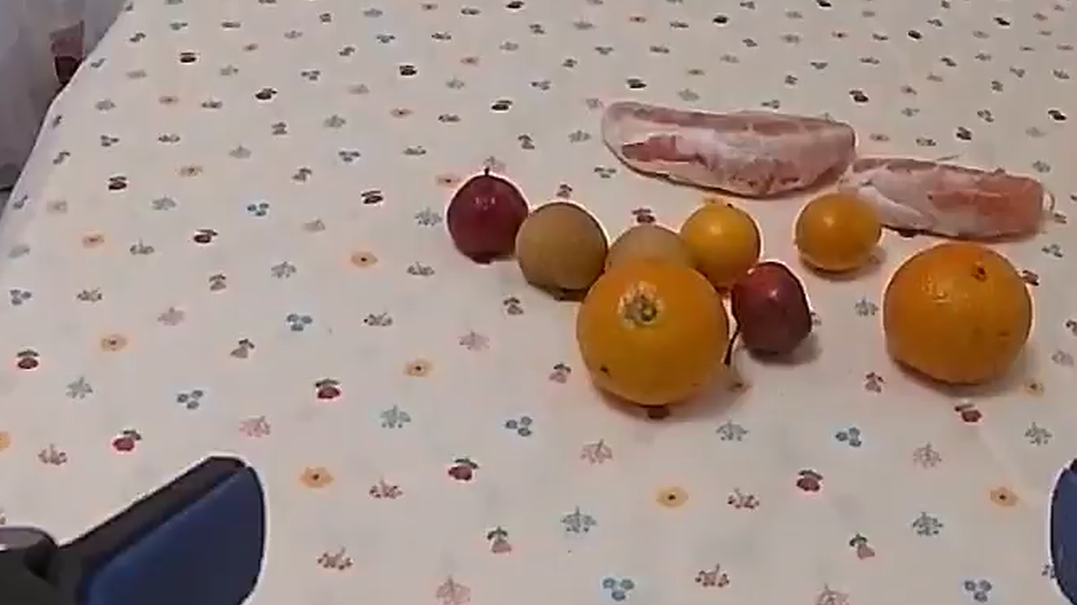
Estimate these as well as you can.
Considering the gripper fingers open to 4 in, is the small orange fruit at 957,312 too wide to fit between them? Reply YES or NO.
NO.
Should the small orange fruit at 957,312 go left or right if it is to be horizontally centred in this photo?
Left.
